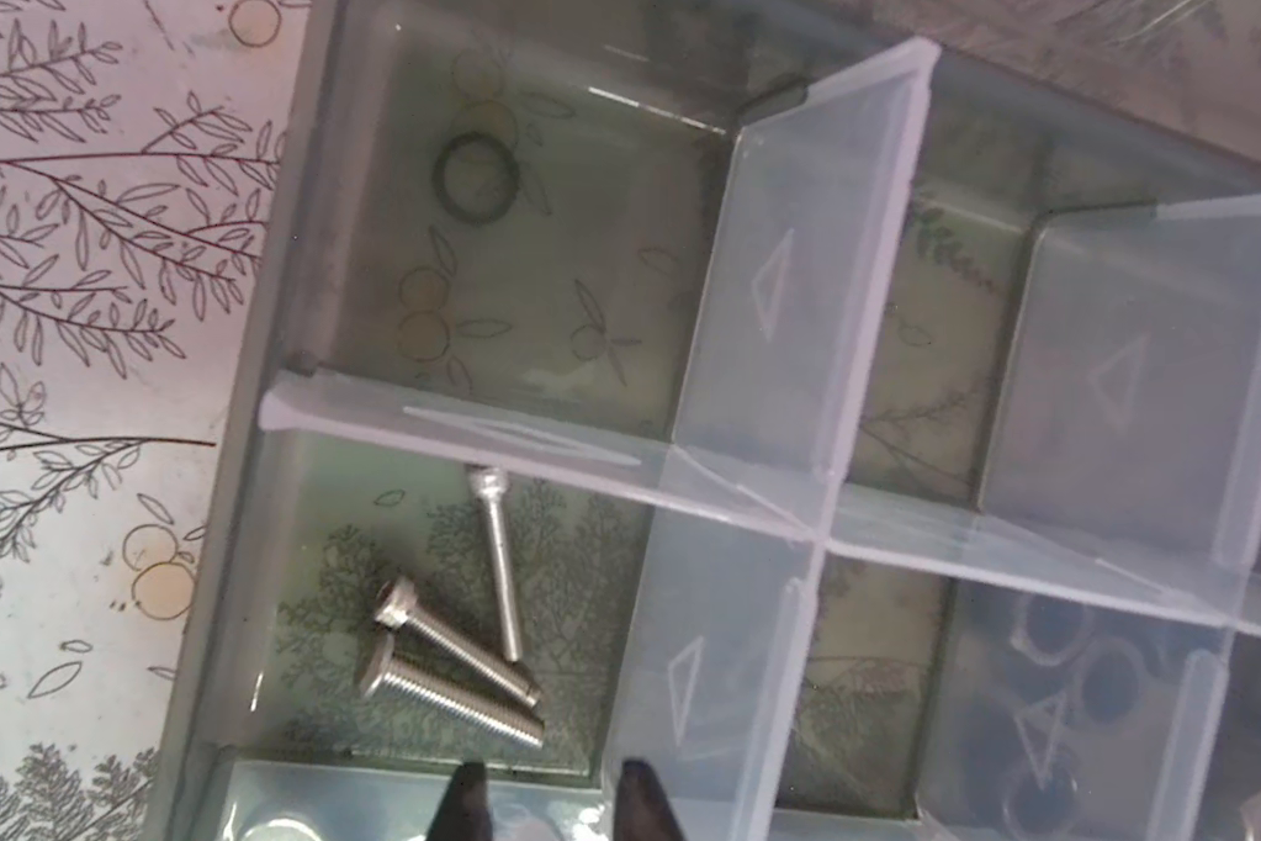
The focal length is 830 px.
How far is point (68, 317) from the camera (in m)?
0.136
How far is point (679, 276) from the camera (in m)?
0.156
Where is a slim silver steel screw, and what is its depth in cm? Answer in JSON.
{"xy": [398, 612], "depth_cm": 14.4}
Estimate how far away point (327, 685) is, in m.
0.148
